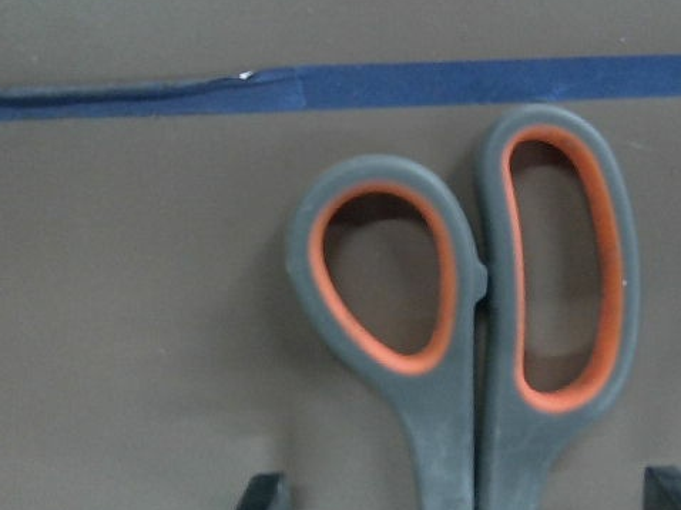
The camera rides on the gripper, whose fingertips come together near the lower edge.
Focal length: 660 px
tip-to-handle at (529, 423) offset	1 cm to the right, 2 cm up, 1 cm back.
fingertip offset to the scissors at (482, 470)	0 cm to the right, 1 cm up, 1 cm back.
